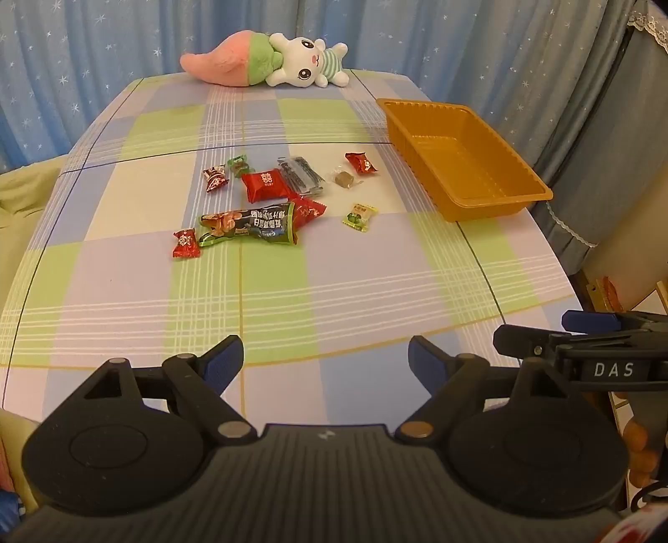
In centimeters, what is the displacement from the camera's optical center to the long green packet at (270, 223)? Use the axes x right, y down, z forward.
-6.2, -4.7, 34.3
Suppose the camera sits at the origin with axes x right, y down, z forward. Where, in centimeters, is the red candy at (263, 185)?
-7.9, -9.9, 37.8
